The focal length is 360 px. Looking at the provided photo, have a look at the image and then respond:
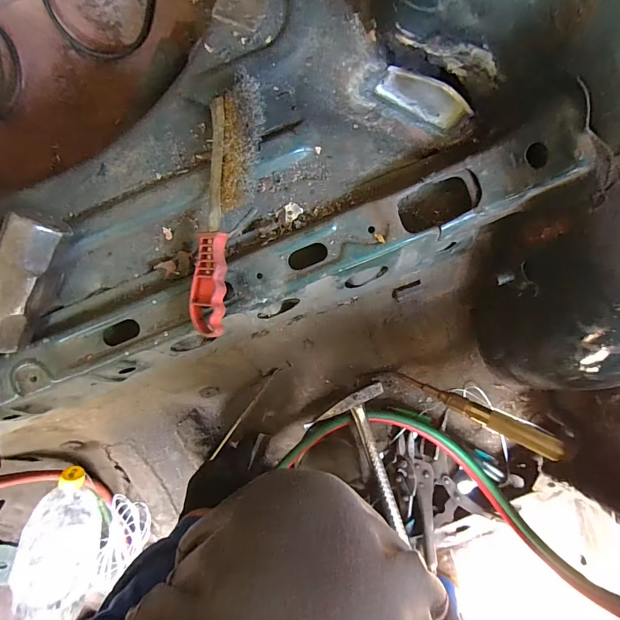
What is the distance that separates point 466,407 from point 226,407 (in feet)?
1.19

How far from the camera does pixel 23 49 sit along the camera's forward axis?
1.508 feet

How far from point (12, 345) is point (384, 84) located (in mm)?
422

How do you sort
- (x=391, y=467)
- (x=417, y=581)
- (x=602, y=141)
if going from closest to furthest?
(x=417, y=581), (x=602, y=141), (x=391, y=467)

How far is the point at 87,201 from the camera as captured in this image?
1.147 ft

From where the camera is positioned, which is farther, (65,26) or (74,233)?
(65,26)

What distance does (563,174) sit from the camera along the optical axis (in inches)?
10.59

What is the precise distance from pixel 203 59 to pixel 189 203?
13.8 centimetres

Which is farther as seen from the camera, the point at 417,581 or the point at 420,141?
the point at 420,141

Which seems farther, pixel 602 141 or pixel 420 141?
pixel 420 141

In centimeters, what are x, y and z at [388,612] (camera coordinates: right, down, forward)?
(3.7, 14.0, 16.8)

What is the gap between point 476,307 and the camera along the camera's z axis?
497 millimetres

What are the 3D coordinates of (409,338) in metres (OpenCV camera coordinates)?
(0.145, 0.042, 0.527)

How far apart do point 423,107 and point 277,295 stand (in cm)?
22.5

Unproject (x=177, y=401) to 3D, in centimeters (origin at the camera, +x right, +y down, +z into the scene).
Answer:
(-18.9, 13.1, 51.6)

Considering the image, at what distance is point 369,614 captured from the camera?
161mm

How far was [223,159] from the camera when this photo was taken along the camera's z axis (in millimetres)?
323

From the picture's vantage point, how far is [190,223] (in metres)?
0.35

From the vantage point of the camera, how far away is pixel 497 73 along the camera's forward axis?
29.1 cm

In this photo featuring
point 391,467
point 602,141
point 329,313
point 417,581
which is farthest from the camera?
point 391,467

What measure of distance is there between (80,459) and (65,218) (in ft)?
1.37

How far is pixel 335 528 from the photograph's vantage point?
188 mm

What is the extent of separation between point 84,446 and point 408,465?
51.1 cm
